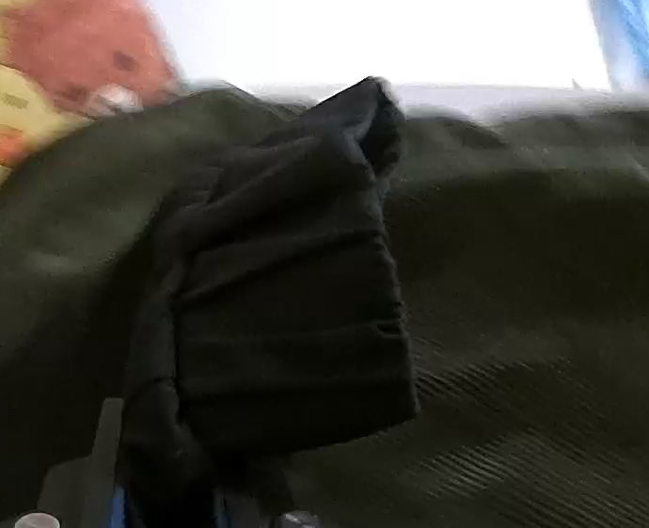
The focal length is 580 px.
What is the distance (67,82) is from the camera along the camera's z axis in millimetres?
498

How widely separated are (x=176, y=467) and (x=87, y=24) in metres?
0.54

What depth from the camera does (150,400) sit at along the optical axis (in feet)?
0.30

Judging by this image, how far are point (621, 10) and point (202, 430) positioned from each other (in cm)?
173.7

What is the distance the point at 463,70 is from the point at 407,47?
139mm

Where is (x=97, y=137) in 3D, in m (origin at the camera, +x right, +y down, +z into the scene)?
(-0.131, -0.075, 0.312)

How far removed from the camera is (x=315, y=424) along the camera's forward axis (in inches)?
3.72

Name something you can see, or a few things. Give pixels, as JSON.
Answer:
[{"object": "dark green corduroy garment", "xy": [644, 410]}]

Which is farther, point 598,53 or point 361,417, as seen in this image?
point 598,53

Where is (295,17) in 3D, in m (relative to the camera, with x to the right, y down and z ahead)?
(-0.023, -0.302, 0.664)

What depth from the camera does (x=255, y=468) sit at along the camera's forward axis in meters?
0.10

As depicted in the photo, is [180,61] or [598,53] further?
[598,53]

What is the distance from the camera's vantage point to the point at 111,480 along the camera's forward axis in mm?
83

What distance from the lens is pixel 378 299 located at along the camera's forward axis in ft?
0.33

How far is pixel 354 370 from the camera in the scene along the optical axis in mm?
94

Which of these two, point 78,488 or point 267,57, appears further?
point 267,57

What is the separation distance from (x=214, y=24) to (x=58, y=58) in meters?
0.18

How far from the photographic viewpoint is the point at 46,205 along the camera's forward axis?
27.5 cm
